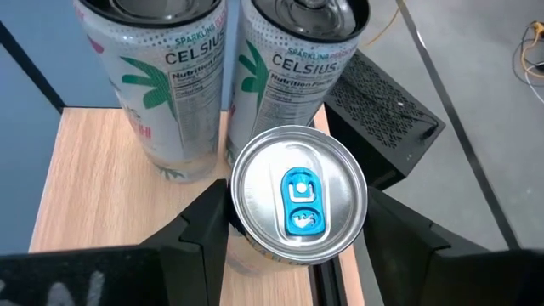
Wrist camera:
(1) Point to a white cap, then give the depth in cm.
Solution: white cap not found
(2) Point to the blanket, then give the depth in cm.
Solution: not visible
(3) Please determine how far apart the spot at pixel (181, 32) and the spot at pixel (239, 267) are.
Solution: about 16.7 cm
